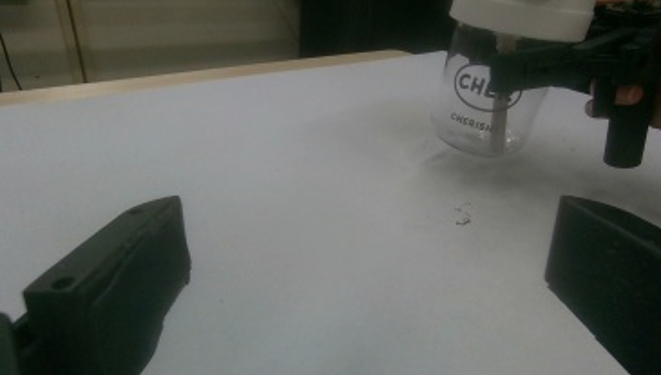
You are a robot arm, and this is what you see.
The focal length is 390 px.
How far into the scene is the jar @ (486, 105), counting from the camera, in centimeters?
26.5 centimeters

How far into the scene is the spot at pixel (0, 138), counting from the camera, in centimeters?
28.0 centimeters

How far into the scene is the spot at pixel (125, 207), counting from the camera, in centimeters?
23.0 centimeters

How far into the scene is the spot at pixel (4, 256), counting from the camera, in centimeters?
18.8 centimeters

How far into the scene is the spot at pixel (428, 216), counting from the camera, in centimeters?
25.6 centimeters

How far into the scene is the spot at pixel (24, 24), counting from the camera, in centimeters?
112.0 centimeters

